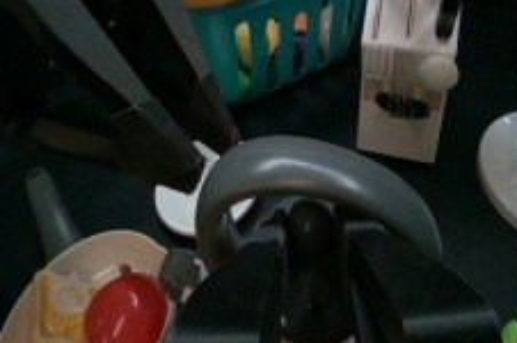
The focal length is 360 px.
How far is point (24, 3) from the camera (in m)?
0.140
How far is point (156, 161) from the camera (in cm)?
17.0
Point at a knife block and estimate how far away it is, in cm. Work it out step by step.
Pixel: (419, 67)
Edge pixels: (363, 55), (455, 60)
Span in the image = √((455 - 363)² + (60 - 55)²) = 92 px
Actual span ≈ 6.9 cm
Depth = focal length · actual span / span in the image = 360 · 6.9 / 92 = 27.0 cm
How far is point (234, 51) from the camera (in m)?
0.376
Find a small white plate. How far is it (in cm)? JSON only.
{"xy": [175, 209], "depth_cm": 33.9}
